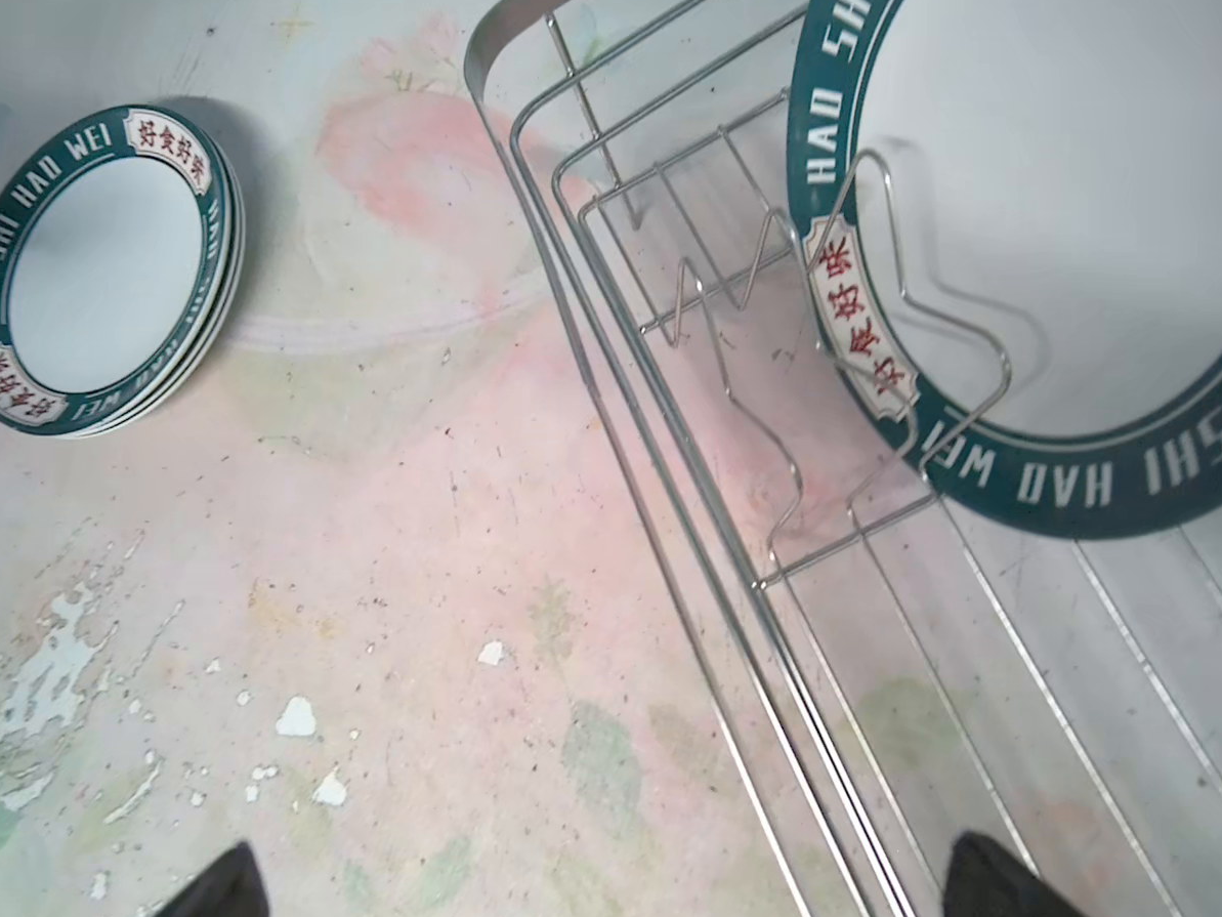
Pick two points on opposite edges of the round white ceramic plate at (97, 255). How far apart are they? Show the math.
Physical size ≈ 18.4 cm
Edge pixels: (23, 430), (165, 112)
Size in the image = √((165 - 23)² + (430 - 112)²) = 348 px
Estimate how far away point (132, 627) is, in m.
0.36
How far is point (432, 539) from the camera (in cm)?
32.6
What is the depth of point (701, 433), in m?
0.30
